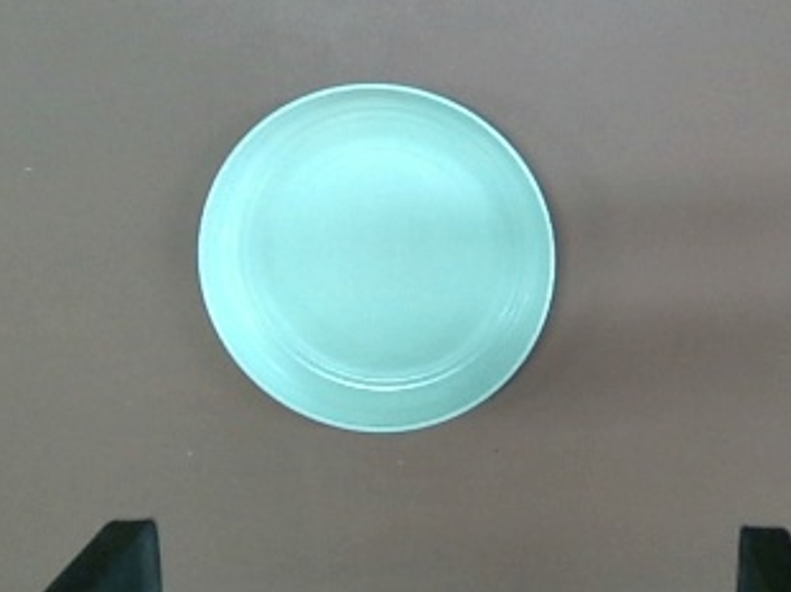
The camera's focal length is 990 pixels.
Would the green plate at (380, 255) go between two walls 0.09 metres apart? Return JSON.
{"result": false}
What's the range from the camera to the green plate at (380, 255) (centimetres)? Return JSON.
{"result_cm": 56.6}
